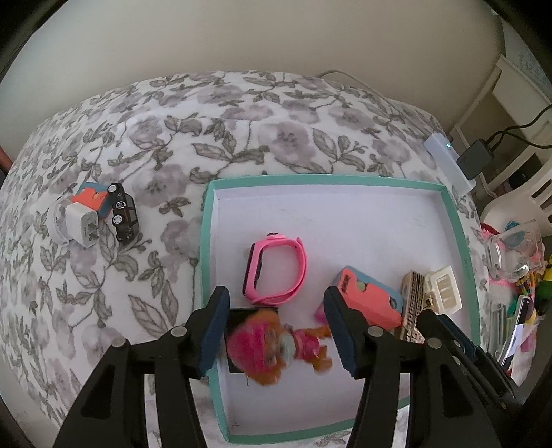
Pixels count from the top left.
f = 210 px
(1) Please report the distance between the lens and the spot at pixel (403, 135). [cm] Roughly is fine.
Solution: It's about 28 centimetres away.
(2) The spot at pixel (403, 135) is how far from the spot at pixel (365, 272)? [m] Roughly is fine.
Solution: I get 0.26 metres.
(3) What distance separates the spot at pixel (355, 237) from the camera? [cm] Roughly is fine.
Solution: Close to 20 centimetres.
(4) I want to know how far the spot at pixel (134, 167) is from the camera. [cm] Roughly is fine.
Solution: Depth: 22 centimetres.
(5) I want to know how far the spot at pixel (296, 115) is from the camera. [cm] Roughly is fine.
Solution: 27 centimetres, roughly.
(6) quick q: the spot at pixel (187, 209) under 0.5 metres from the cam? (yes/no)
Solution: Yes
